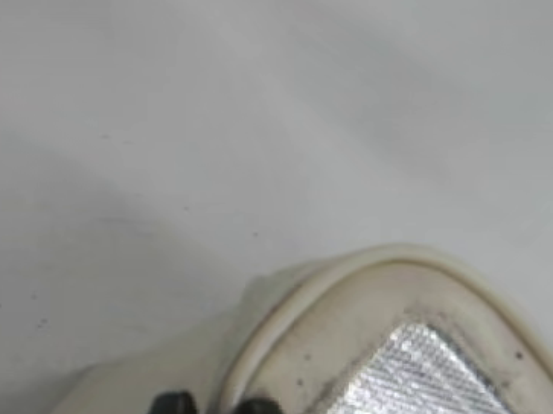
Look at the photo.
Figure out whether the surface at (101,337) or the surface at (334,82) is nearer the camera.
surface at (101,337)
Tell me the distance from the camera to the surface at (495,257). Report lengths in mm. Just the number.
298
What distance is the surface at (369,186) from the camera at in mm? Just the number.
281
how far away is the surface at (66,372) from the camera in this shot
Report lengths in mm. Just the number.
213
distance from the surface at (369,186) to the surface at (66,372) in mm? Just the number.
130
Depth to the surface at (124,238), please. Report lengths in mm. Just the number.
233
